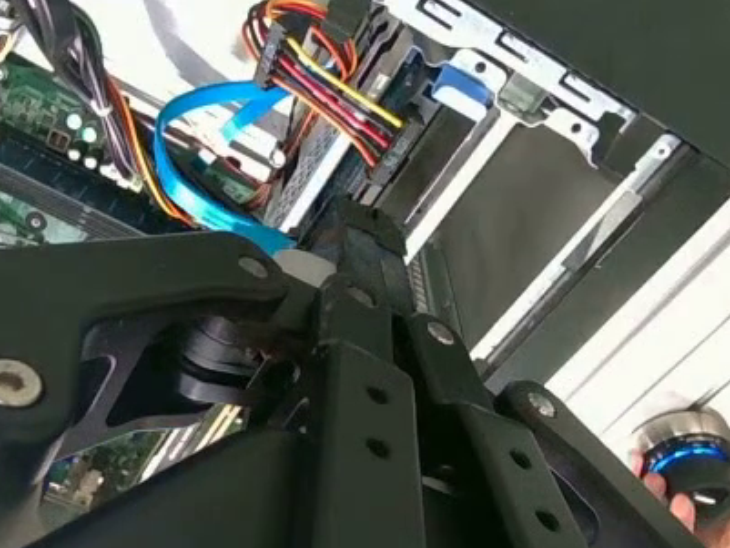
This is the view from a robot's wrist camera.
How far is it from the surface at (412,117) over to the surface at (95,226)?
Roughly 228 millimetres in a straight line.

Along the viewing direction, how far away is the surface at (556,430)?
Roughly 114 millimetres from the viewpoint.

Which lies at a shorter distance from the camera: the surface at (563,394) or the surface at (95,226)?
The surface at (95,226) is in front.

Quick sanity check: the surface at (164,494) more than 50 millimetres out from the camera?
Yes

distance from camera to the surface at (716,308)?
461 millimetres.

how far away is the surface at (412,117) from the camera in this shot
I'd estimate 219 millimetres.

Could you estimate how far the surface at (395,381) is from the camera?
96 millimetres, roughly.

